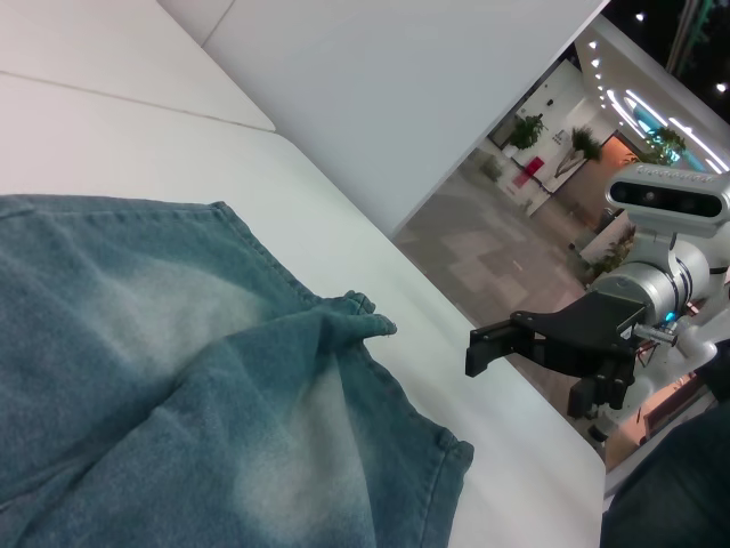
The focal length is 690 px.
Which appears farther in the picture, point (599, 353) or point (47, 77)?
point (47, 77)

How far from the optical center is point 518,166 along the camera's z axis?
5.668 m

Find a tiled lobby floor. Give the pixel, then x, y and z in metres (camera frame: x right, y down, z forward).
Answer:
(491, 246), at (0.864, -0.205, 4.496)

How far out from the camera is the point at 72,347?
1.107ft

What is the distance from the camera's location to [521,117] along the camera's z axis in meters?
5.618

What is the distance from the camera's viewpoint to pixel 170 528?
286 mm

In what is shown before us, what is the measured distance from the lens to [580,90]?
548.0 centimetres

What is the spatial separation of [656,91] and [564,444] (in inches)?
205.57

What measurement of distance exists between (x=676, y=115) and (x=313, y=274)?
5371 millimetres

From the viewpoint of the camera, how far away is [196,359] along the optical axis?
1.262 ft

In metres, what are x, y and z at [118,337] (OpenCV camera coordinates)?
(-0.126, 0.031, 0.367)

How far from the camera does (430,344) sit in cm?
69.4

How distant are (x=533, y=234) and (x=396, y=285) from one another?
523.5 centimetres

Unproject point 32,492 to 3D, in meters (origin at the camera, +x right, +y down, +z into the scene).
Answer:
(-0.116, 0.077, 0.250)

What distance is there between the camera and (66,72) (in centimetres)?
59.3

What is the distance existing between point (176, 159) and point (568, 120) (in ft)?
17.715

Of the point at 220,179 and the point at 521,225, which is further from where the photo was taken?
the point at 521,225

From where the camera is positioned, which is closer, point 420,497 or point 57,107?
point 420,497
